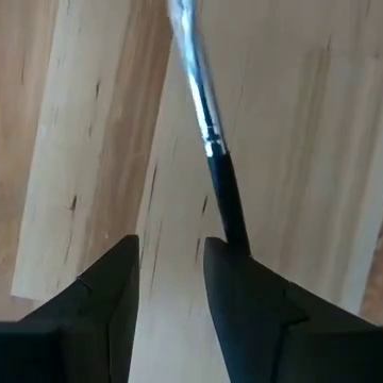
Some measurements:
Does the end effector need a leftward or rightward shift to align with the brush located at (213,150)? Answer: right
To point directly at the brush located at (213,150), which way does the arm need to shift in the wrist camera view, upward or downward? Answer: up
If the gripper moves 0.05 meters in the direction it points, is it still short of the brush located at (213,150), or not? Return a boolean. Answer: false
